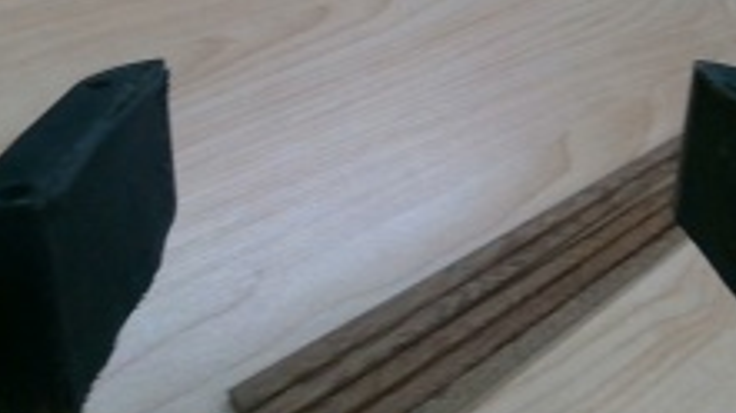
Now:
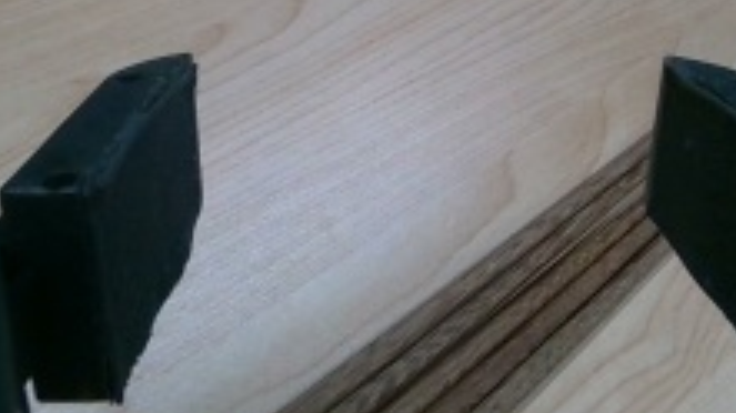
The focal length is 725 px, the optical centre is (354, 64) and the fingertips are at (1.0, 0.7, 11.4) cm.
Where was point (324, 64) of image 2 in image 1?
[410, 47]
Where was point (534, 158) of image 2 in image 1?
[588, 139]
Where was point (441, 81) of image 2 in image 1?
[507, 71]
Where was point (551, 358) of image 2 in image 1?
[593, 298]
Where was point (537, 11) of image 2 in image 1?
[594, 20]
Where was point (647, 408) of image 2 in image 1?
[676, 345]
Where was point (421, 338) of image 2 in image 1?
[451, 290]
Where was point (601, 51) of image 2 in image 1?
[649, 59]
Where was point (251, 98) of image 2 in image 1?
[347, 69]
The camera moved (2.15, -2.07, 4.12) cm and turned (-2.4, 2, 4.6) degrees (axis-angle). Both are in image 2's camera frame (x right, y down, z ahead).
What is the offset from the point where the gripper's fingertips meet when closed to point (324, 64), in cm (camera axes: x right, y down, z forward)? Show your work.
Match in image 1: (410, 47)
Lens distortion: small
Without the rotation = (410, 47) rotated by (2.4, -2, -4.6) degrees = (382, 13)
Disparity in x = 382 - 324 = 58 px
Pixels from centre = 382 - 354 = 28 px
Depth = (focal length * move right - pixels from centre * move ahead) / disparity = (725 * 2.15 - 28 * 4.12) / 58 = (1558.75 - 115.36) / 58 = 1443.39 / 58 = 24.9 cm
Right of the camera = (x - centre x) * depth / focal length = (324 - 354) * 24.9 / 725 = -1.0 cm
Down from the camera = (y - centre y) * depth / focal length = (64 - 64) * 24.9 / 725 = 0.0 cm
From the fingertips = (right, down, depth) - fingertips = (-1.0, 0.0, 24.9) - (1.0, 0.7, 11.4) = (-2.0, -0.7, 13.5) cm
Would the fingertips close on that exact spot? no
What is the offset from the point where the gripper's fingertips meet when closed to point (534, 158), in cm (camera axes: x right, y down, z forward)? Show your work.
Match in image 1: (588, 139)
Lens distortion: small
Without the rotation = (588, 139) rotated by (2.4, -2, -4.6) degrees = (564, 90)
Disparity in y = 90 - 158 = -68 px
Pixels from centre = 90 - 64 = 26 px
Depth = (focal length * move down - pixels from centre * move ahead) / disparity = (725 * (-2.07) - 26 * 4.12) / (-68) = (-1500.75 - 107.12) / (-68) = -1607.87 / (-68) = 23.6 cm
Right of the camera = (x - centre x) * depth / focal length = (534 - 354) * 23.6 / 725 = 5.9 cm
Down from the camera = (y - centre y) * depth / focal length = (158 - 64) * 23.6 / 725 = 3.1 cm
From the fingertips = (right, down, depth) - fingertips = (5.9, 3.1, 23.6) - (1.0, 0.7, 11.4) = (4.9, 2.4, 12.2) cm
Would the fingertips close on that exact spot? no
